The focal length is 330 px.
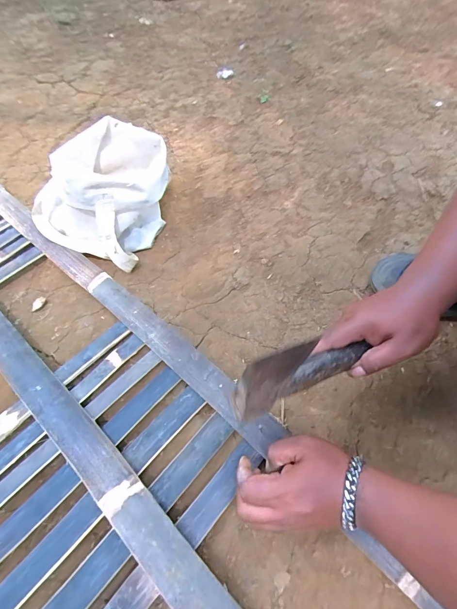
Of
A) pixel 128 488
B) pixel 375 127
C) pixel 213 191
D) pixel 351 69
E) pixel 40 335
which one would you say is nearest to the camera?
pixel 128 488

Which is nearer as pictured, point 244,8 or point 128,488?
point 128,488

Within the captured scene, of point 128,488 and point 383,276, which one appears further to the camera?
point 383,276

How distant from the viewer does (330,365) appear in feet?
1.126

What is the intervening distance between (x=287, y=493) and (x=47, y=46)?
4.543 ft

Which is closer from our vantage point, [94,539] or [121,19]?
[94,539]

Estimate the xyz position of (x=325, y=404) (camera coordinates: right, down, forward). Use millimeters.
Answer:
(130, 134, 446)

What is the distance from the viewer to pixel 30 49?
3.442 ft

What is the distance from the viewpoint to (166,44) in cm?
107.1

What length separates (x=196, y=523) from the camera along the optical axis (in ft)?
1.190

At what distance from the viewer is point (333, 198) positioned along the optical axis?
0.662 metres

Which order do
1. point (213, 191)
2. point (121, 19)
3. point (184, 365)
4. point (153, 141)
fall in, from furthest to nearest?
point (121, 19) > point (213, 191) > point (153, 141) > point (184, 365)

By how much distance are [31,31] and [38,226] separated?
37.90 inches

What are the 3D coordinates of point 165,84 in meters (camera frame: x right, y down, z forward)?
(-0.176, -0.617, 0.933)

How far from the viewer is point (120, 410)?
433 mm

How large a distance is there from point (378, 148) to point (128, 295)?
24.64 inches

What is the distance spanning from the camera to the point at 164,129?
829mm

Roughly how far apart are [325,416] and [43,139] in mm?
891

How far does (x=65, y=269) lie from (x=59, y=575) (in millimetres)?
407

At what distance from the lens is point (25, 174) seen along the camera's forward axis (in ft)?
2.422

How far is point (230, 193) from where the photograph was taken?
2.256ft

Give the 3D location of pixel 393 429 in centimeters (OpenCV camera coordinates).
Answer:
(21.2, 16.2, 43.0)

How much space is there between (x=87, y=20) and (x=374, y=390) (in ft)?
4.847
